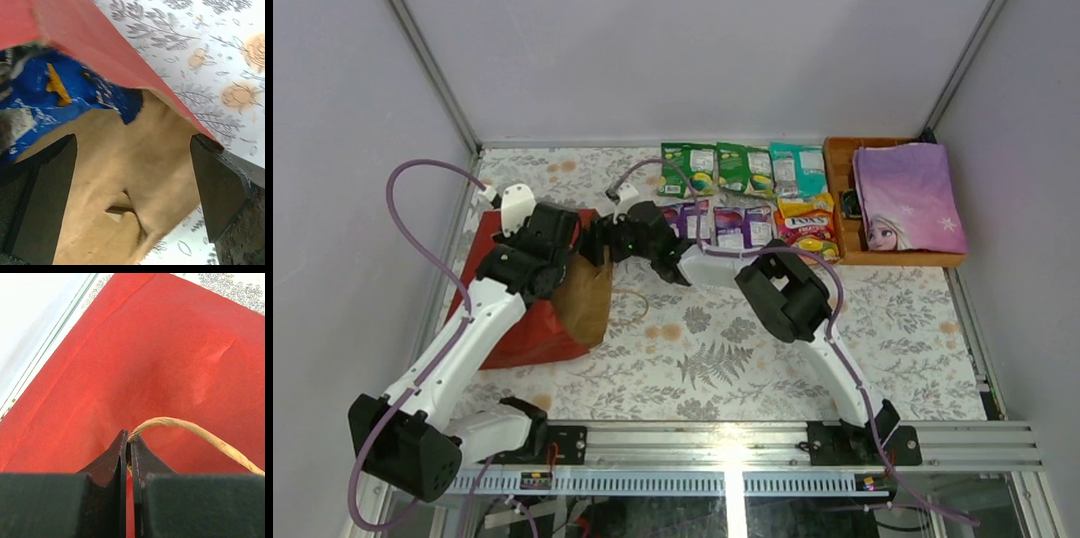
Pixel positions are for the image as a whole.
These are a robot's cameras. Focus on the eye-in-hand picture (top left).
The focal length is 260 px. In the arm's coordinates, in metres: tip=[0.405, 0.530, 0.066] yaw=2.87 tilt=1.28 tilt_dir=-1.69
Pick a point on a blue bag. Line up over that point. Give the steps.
Blue bag: pixel (59, 88)
Where the gripper would land: (163, 154)
Gap right in the image ≈ -0.074 m
Gap up in the image ≈ 0.055 m
Image right, in the arm's axes = (cos(yaw), sin(yaw)) = (cos(2.87), sin(2.87)) = (-0.963, 0.268)
Image up, in the arm's axes = (-sin(yaw), cos(yaw)) = (-0.268, -0.963)
Move = gap right · image right + gap up · image up = -0.074 · (-0.963, 0.268) + 0.055 · (-0.268, -0.963) = (0.057, -0.073) m
Goal = tip + move = (0.405, 0.530) + (0.057, -0.073) = (0.462, 0.457) m
Length of the move = √(0.057² + (-0.073)²) = 0.093 m
Already lined up (within 0.02 m)? 0.093 ≥ 0.02, so no
